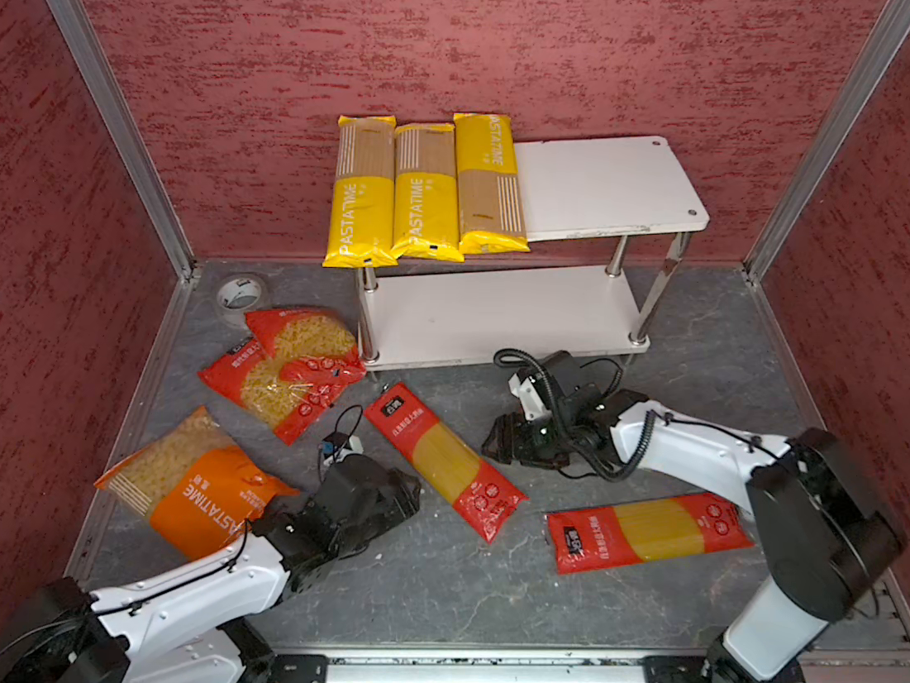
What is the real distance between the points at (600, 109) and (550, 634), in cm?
79.9
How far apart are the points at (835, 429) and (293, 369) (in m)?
0.92
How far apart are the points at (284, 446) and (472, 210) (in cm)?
48.3
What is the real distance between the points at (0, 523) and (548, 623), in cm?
72.2
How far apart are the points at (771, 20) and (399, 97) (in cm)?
56.8
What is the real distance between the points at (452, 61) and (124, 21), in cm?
49.3
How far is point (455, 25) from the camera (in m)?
0.88
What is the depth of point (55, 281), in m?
0.86
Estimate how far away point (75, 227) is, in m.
0.91
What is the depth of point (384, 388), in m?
1.02
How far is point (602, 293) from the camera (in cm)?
113.5
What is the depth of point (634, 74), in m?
0.94
